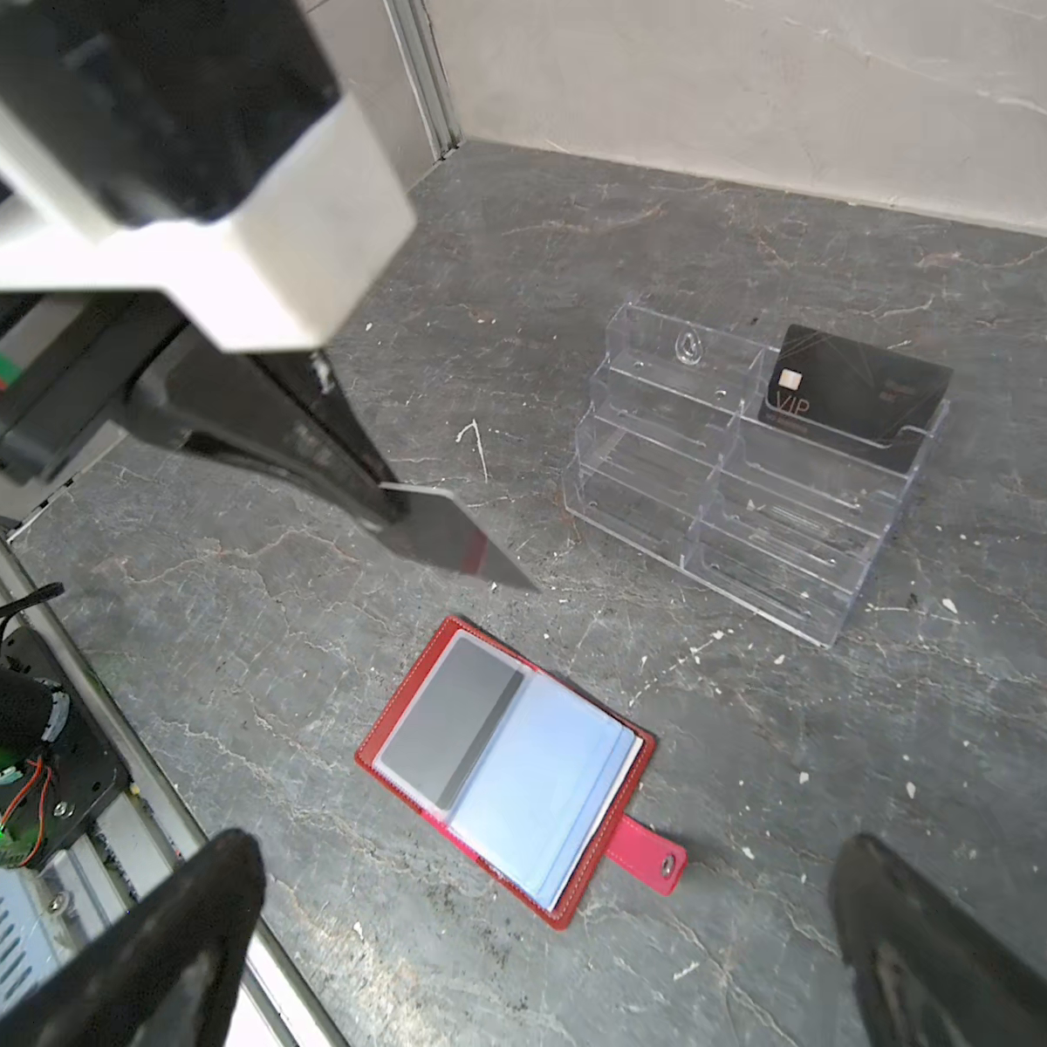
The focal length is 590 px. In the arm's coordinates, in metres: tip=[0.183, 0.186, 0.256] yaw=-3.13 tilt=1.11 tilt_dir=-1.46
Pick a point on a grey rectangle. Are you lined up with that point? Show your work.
Grey rectangle: at (455, 714)
Where the gripper would land if lowered vertically: (647, 937)
Offset right in the picture ≈ -0.106 m
Offset up in the picture ≈ 0.111 m
Picture right, in the arm's axes = (cos(yaw), sin(yaw)) = (cos(-3.13), sin(-3.13)) = (-1.000, -0.012)
Picture up, in the arm's axes = (-sin(yaw), cos(yaw)) = (0.012, -1.000)
Move = offset right · picture right + offset up · picture up = -0.106 · (-1.000, -0.012) + 0.111 · (0.012, -1.000) = (0.107, -0.110) m
New position = tip + move = (0.183, 0.186) + (0.107, -0.110) = (0.290, 0.076) m
Length of the move = √(0.107² + (-0.110)²) = 0.153 m
Lined up (within 0.02 m)? 0.153 ≥ 0.02, so no
